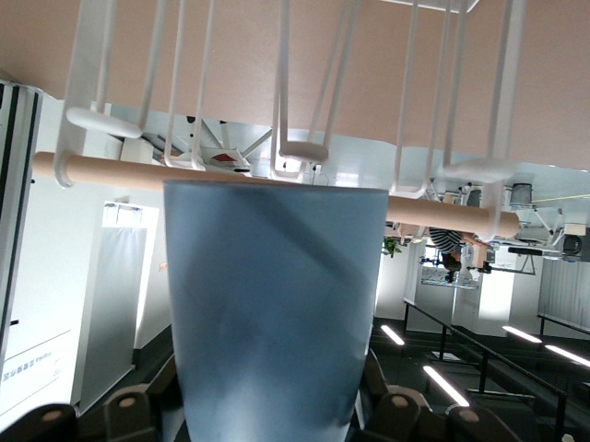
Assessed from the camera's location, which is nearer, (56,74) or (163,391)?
(163,391)

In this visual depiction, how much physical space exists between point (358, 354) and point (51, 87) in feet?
2.176

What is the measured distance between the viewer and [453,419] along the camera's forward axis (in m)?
0.100

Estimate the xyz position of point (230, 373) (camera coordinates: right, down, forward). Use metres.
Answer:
(-0.020, 0.045, 0.108)

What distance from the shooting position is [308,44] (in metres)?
0.343

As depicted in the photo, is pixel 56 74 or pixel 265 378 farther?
pixel 56 74

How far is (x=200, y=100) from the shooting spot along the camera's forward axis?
0.489 meters

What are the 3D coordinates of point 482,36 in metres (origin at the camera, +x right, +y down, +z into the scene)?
(0.154, -0.157, 0.294)

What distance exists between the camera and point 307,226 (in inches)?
3.82

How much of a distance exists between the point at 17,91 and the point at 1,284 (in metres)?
0.326

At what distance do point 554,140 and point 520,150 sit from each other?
70 mm

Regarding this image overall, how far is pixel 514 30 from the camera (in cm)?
17.2

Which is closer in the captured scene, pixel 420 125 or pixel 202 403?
pixel 202 403

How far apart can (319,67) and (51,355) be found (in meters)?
2.634

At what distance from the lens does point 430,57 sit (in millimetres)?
340

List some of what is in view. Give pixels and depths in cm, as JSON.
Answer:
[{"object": "wooden dowel", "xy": [102, 171], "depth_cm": 17.4}, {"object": "cup", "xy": [277, 314], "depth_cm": 10.2}]

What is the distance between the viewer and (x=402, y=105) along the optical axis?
1.414 feet

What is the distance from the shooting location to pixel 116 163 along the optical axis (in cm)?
17.6
